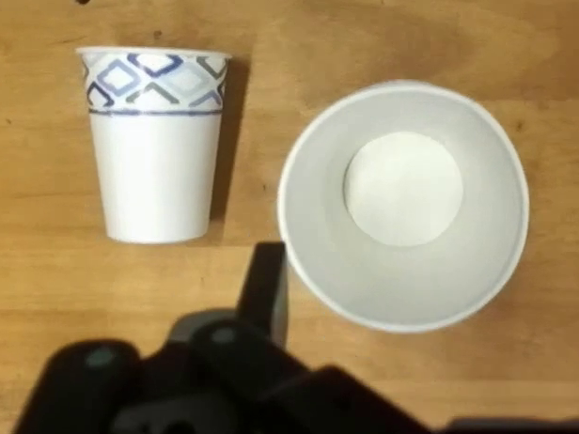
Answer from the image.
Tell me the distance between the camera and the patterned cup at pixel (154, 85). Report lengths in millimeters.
320 mm

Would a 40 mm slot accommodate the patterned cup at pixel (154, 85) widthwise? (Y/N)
N

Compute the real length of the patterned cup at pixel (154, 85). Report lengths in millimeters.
95 mm

